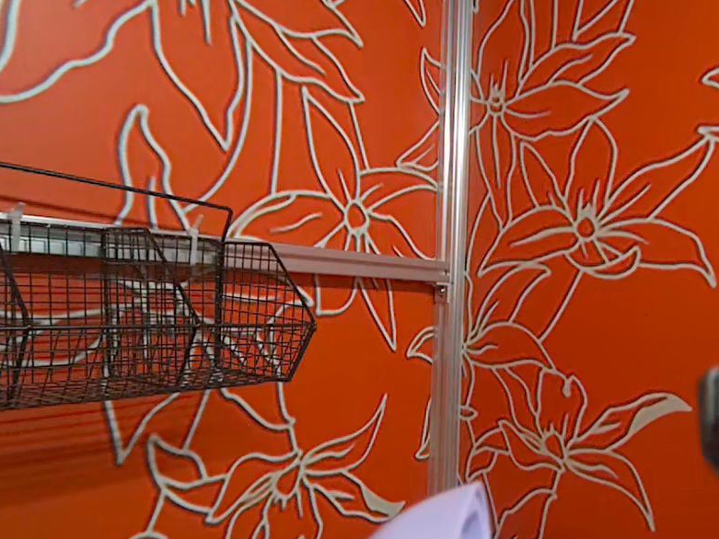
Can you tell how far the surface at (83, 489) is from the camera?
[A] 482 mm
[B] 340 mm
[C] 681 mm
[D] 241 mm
C
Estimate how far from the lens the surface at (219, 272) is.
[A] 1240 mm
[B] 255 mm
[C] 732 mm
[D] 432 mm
C
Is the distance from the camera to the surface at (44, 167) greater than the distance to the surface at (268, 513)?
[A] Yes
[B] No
B
